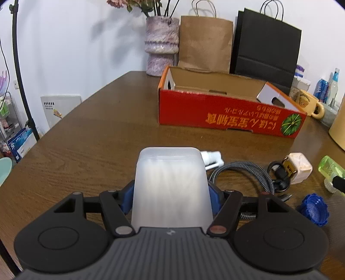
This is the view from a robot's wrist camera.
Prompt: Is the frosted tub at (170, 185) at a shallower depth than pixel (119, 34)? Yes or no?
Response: yes

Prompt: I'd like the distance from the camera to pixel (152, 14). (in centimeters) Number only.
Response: 46.2

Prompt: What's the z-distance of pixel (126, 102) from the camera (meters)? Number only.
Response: 0.377

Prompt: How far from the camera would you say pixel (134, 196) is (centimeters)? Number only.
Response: 11.1

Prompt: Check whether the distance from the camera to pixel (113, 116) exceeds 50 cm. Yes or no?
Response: no

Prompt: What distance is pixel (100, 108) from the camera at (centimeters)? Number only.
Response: 34.8

